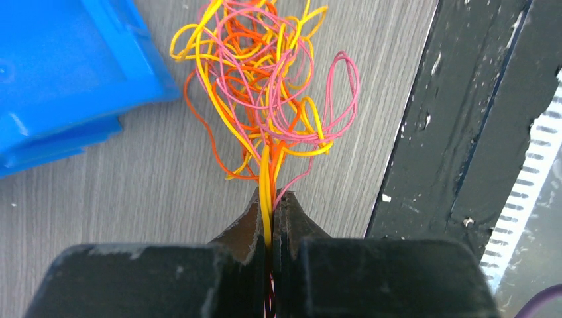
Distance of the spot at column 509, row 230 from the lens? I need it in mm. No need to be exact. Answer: 238
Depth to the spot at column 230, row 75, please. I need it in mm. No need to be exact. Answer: 208
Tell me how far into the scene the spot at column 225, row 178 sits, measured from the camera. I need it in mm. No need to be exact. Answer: 228
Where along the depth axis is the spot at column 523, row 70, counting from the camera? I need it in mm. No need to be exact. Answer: 210
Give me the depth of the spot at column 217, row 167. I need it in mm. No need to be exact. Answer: 226
